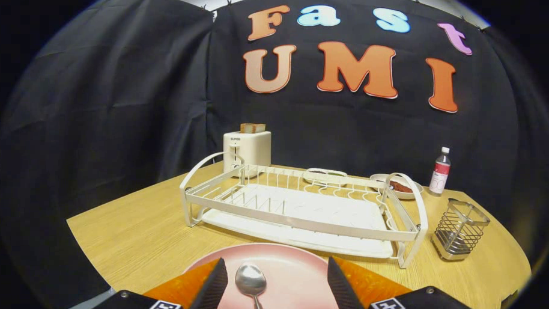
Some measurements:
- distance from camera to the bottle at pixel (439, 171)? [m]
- ~0.508 meters
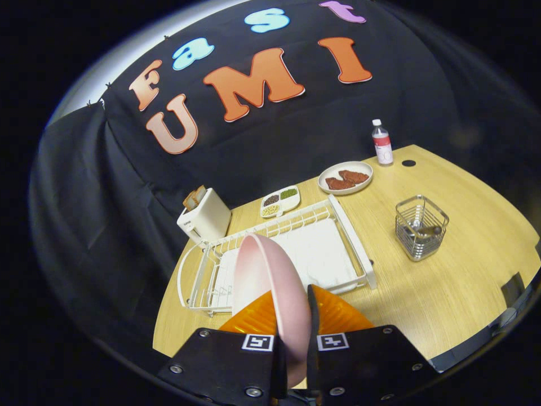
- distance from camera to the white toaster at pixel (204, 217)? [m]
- ~0.570 meters
